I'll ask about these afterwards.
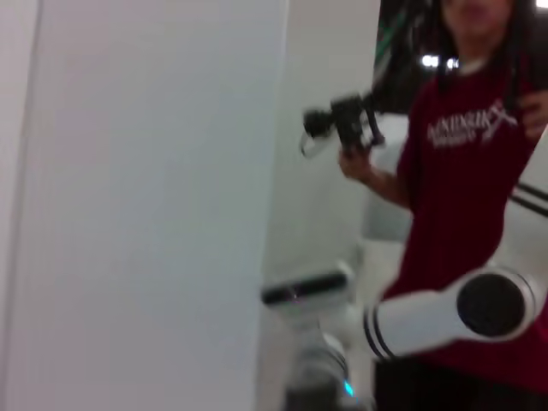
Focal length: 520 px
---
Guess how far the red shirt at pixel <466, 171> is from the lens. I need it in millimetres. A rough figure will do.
937
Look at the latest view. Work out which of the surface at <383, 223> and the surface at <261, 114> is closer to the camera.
surface at <261, 114>
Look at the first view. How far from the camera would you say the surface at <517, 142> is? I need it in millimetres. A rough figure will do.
886
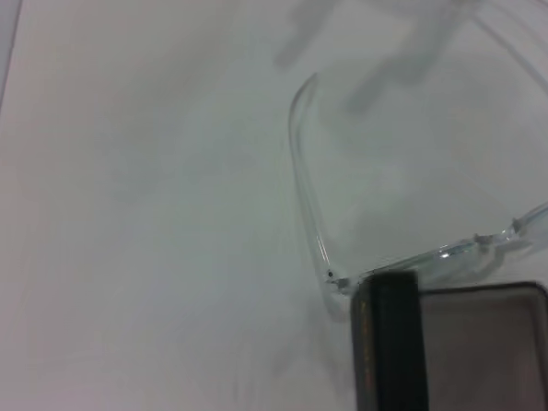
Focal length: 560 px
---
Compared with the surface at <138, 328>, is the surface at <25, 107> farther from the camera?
yes
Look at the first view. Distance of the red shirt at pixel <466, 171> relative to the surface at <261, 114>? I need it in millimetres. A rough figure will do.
381
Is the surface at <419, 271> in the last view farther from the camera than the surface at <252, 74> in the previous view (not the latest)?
no
